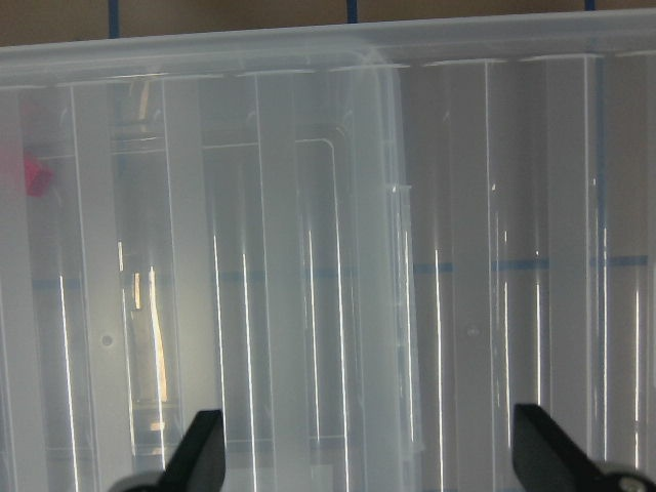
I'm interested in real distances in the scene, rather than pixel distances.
pixel (274, 37)–pixel (561, 386) distance: 431mm
pixel (227, 408) depth estimate: 460mm
d(pixel (226, 417), pixel (609, 115)): 480mm
pixel (226, 417) range from camera: 460mm
